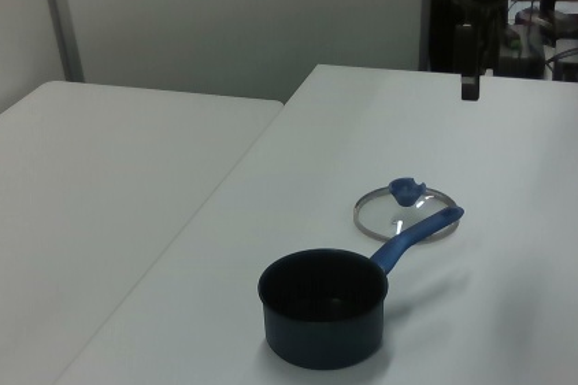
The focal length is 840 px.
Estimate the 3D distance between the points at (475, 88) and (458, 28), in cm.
8.7
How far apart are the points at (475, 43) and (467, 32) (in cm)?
1.7
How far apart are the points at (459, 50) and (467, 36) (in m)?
0.019
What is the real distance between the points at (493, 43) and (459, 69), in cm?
11.7
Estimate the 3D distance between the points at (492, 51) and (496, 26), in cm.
5.0
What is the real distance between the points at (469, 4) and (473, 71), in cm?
7.8
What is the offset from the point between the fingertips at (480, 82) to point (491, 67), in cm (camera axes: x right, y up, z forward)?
2.1, 2.7, 2.7
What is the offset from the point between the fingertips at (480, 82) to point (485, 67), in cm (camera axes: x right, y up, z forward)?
1.5, 2.8, 3.0
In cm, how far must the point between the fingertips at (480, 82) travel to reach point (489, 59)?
4.5
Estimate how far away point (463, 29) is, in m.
0.984
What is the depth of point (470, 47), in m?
0.990
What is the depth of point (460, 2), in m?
1.000
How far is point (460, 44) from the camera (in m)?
0.995
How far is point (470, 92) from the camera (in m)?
1.041
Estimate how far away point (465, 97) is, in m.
1.051
